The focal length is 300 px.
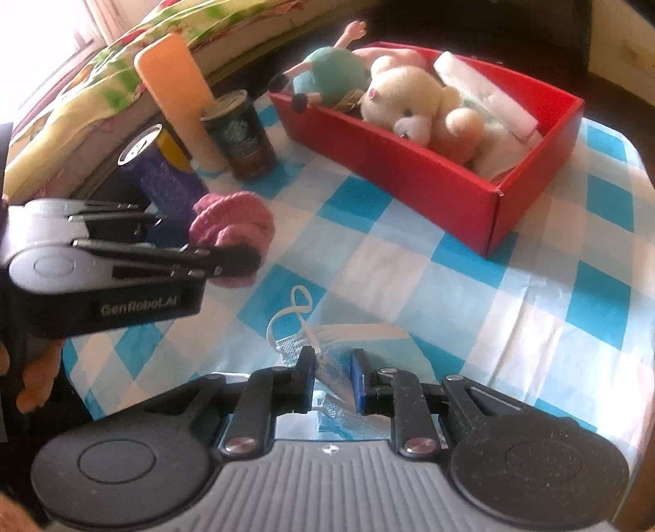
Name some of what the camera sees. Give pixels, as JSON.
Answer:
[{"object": "light blue face mask", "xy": [336, 348]}]

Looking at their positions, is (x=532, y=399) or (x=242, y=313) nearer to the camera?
(x=532, y=399)

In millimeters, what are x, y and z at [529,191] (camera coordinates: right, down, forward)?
(144, -67, 180)

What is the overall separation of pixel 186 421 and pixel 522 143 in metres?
0.271

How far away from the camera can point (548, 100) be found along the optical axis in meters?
0.199

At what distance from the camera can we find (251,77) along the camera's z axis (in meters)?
0.474

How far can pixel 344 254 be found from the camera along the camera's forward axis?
23.9 centimetres

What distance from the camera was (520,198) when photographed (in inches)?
6.90

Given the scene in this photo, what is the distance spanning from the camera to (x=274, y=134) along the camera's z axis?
1.193 feet

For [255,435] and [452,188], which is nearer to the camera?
[255,435]

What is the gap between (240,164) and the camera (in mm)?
295

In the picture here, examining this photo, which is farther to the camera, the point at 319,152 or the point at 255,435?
the point at 319,152

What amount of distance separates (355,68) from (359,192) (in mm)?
137

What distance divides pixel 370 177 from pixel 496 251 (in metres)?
0.127

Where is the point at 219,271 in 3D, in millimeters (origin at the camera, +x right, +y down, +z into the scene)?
(-58, -6, 153)

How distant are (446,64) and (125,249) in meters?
0.262

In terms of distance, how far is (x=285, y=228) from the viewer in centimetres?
27.0

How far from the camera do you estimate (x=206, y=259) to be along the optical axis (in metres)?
0.142
